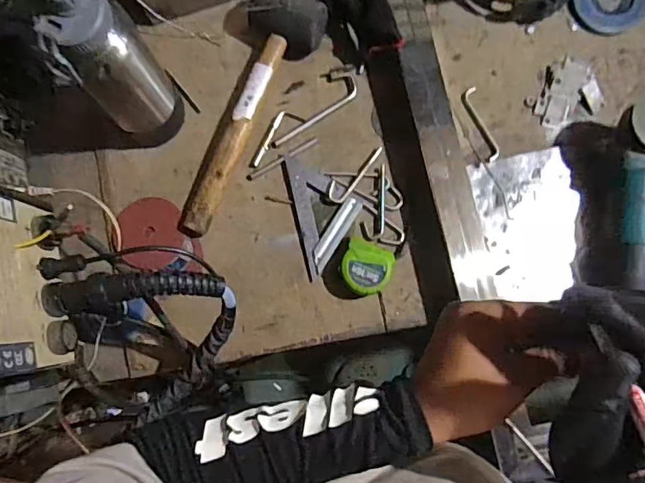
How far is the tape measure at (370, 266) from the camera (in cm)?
64.5
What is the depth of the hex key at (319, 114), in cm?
67.8
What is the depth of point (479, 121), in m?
0.66
